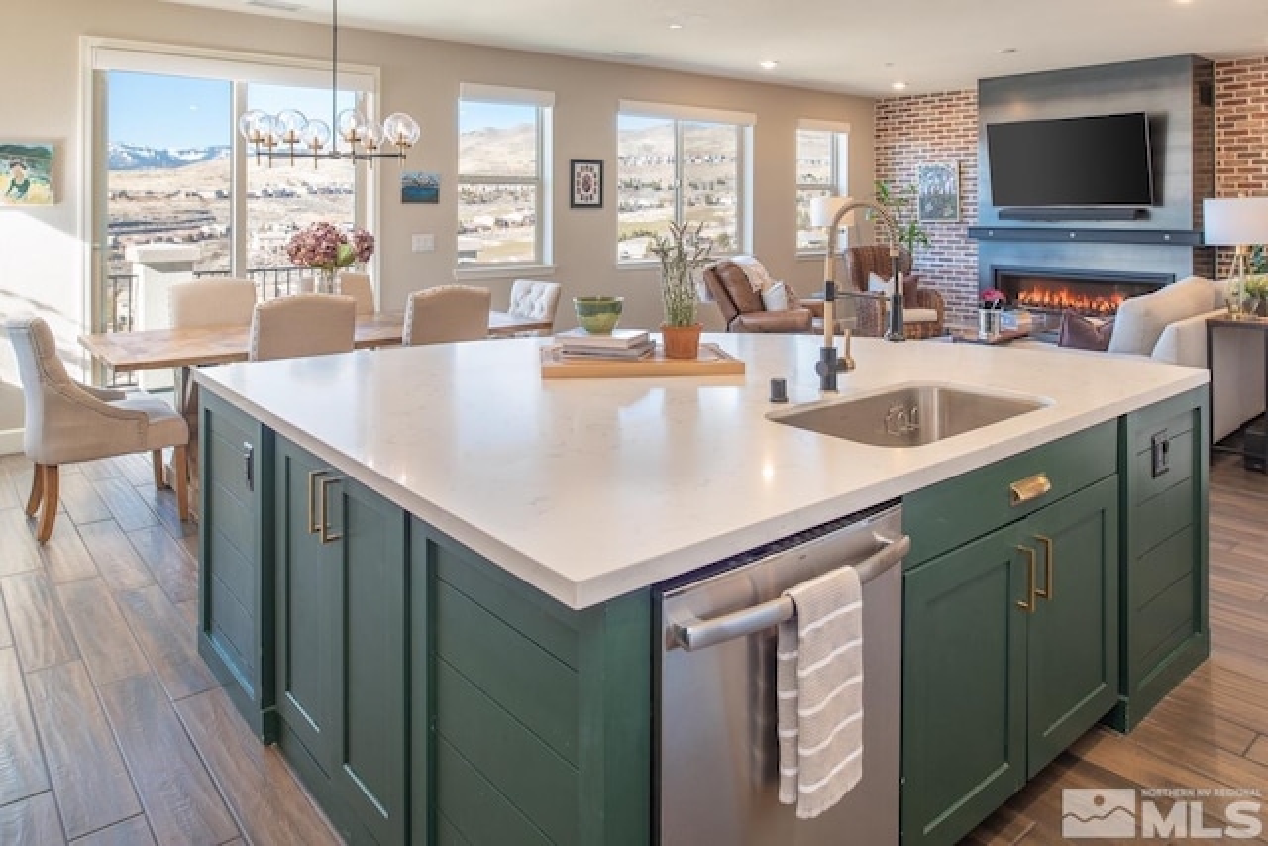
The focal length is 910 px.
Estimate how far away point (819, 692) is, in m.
1.314
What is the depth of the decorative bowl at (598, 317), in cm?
277.2
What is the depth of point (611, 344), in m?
2.588
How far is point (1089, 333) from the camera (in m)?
5.379
